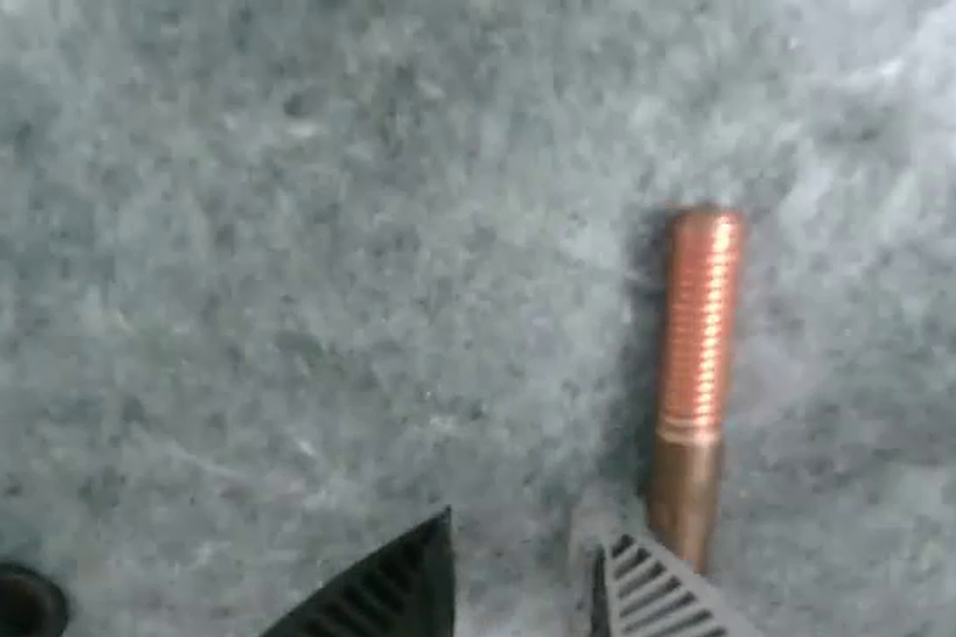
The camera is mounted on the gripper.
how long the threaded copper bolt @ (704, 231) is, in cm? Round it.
I make the threaded copper bolt @ (704, 231) about 5 cm.
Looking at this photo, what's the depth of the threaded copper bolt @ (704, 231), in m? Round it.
0.10 m or so.
